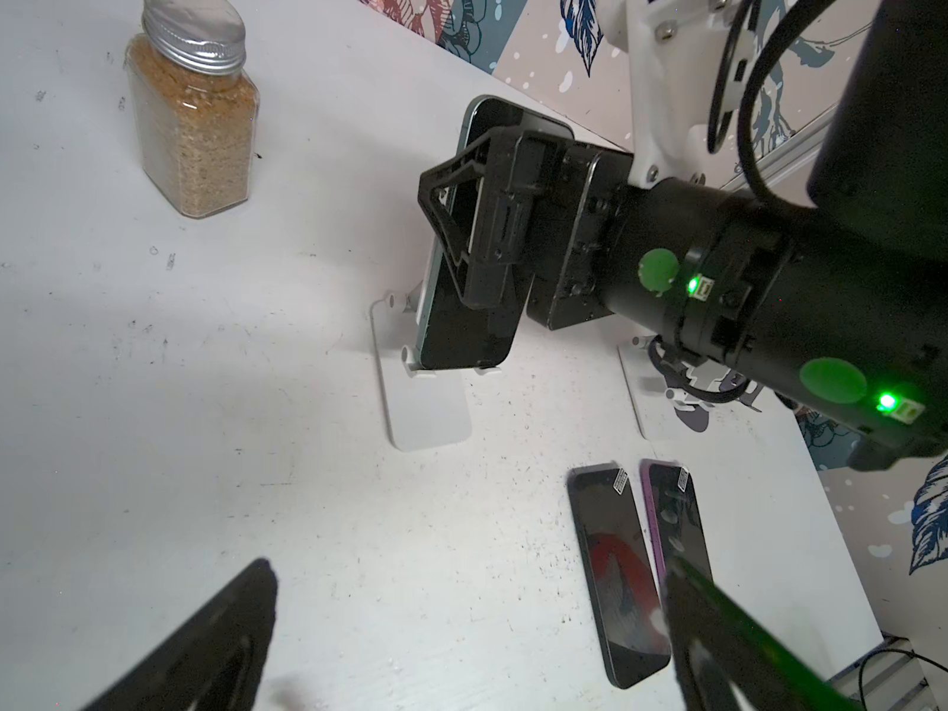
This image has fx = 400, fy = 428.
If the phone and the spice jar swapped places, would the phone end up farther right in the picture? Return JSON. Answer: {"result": "no"}
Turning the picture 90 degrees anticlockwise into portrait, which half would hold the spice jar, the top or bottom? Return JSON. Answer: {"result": "bottom"}
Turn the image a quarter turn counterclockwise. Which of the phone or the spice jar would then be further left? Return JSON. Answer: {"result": "the spice jar"}
